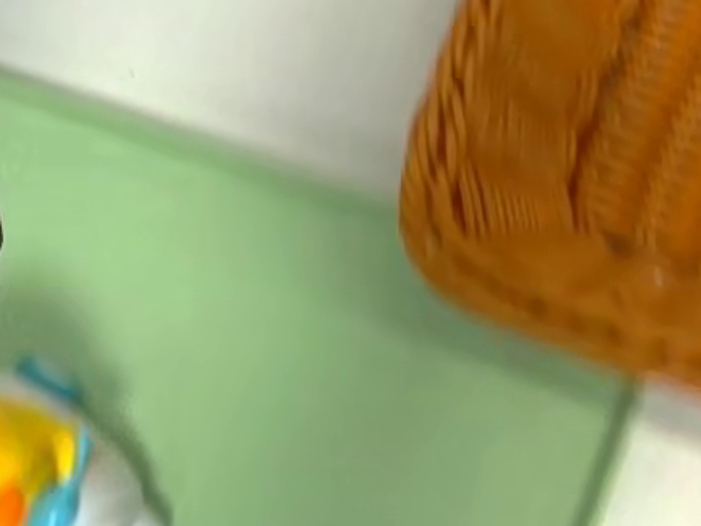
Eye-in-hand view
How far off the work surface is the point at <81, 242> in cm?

0.0

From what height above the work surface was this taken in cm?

37.5

